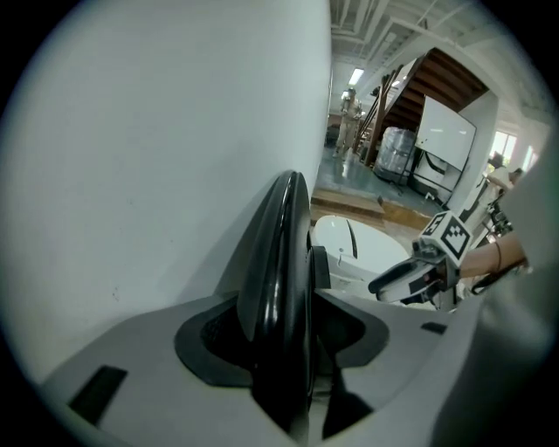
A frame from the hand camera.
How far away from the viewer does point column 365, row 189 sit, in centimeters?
Point column 365, row 189 sits about 177.8 centimeters away.
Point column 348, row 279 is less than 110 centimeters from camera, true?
Yes
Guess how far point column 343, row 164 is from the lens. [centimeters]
It's roughly 278.9 centimeters from the lens.
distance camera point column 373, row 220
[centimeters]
About 151.4 centimeters.
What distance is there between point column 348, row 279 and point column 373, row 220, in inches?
I'd say 49.8 inches.
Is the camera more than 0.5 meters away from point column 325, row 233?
Yes
